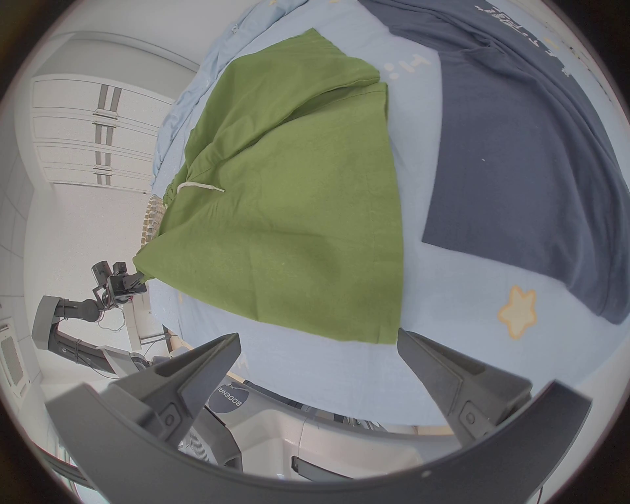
[request] In this picture, how far from the camera is point (203, 280), in mm? Roughly is fine. Leave out the unit.
[reply] 187
[request] what's the real distance point (336, 367) to point (347, 265)
I need it in mm. Roughly is fine. Leave out the unit.
[reply] 107
[request] Quick one: point (341, 217) nearer the lens than point (291, 369)? (yes/no)
[reply] Yes.
[request] Need depth of point (336, 367) from the camera. I need it in mm. Roughly is fine. Leave out the unit.
[reply] 150
[request] distance camera point (347, 265)
I need it in mm. Roughly is fine. Leave out the unit.
[reply] 130
